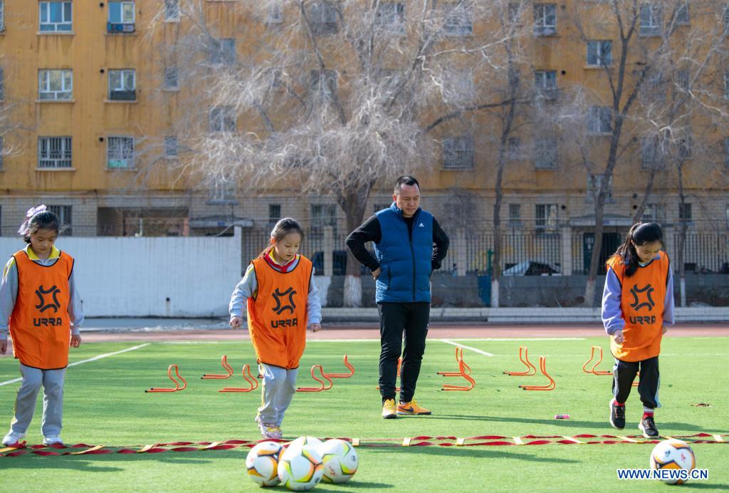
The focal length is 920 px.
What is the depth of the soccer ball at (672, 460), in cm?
570.3
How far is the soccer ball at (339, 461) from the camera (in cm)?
578.9
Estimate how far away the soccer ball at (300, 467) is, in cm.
565.6
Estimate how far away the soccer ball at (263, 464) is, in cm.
572.3
